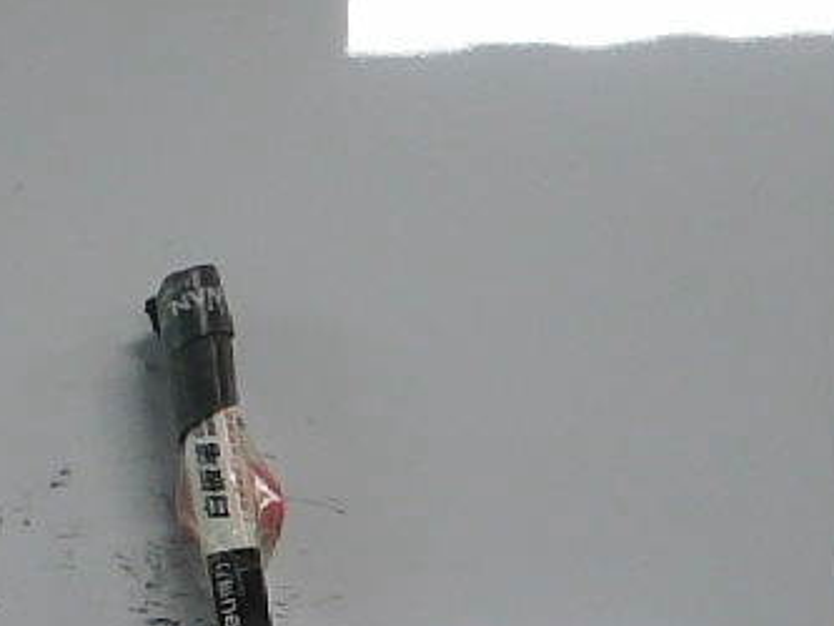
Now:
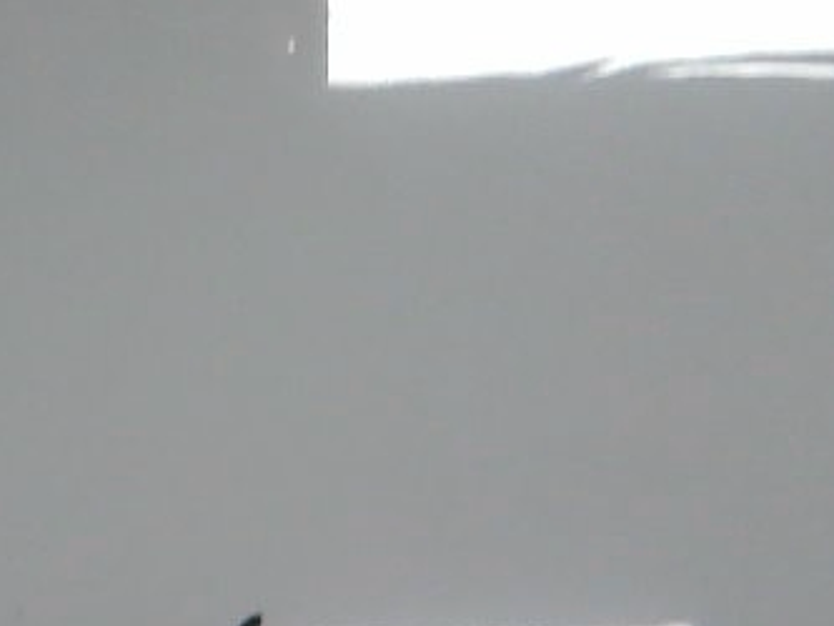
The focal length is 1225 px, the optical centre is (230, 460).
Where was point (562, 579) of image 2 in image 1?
[624, 164]
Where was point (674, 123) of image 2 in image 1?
out of view
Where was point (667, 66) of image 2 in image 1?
out of view
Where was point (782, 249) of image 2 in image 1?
out of view
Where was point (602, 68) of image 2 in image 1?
out of view
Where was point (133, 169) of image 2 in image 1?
out of view
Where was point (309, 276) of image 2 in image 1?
out of view
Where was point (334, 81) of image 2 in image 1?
out of view
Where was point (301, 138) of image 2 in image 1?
out of view
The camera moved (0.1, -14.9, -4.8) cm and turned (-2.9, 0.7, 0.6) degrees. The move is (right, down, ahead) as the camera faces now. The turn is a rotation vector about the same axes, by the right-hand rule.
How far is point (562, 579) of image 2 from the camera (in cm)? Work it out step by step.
Same point in image 1: (624, 164)
Lens distortion: small
Corrected for the turn = (624, 164) rotated by (2.9, -0.7, -0.6) degrees = (609, 95)
Shift in y = 95 - 579 = -484 px
Pixels from centre = 95 - 460 = -365 px
Depth = (focal length * move down - pixels from centre * move ahead) / shift = (1225 * (-14.9) - (-365) * (-4.8)) / (-484) = (-18252.5 - 1752) / (-484) = -20004.5 / (-484) = 41.3 cm
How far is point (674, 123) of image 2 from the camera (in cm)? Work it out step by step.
Same point in image 1: out of view, so can't triangulate
Depth by eye ≈ 43.6 cm
